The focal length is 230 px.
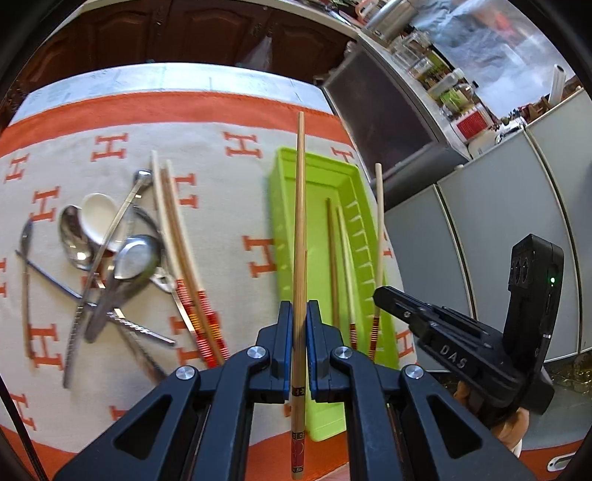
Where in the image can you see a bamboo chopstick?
[299,229]

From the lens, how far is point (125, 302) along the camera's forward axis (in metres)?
0.158

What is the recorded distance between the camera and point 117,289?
14.2 centimetres

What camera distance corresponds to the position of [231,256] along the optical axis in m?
0.221

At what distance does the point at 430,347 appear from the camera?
4.48 inches

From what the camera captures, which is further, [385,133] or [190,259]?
[385,133]

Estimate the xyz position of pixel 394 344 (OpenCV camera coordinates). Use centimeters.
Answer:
(11.0, 11.4, 21.8)

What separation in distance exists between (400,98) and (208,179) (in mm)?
680

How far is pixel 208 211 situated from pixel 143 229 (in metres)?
0.072

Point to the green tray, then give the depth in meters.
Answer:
(282, 221), 0.223 meters

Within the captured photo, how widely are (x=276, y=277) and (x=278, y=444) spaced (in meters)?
0.186

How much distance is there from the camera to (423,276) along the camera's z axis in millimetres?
601

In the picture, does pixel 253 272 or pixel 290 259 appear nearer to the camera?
pixel 290 259

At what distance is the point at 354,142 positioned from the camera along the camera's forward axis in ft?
2.560

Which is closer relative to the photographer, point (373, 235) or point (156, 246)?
point (156, 246)

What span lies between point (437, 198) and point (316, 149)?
42.6cm

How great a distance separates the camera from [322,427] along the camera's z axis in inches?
6.45

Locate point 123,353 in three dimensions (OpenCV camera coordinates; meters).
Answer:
(-0.153, 0.097, 0.141)

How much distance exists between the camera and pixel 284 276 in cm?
21.7
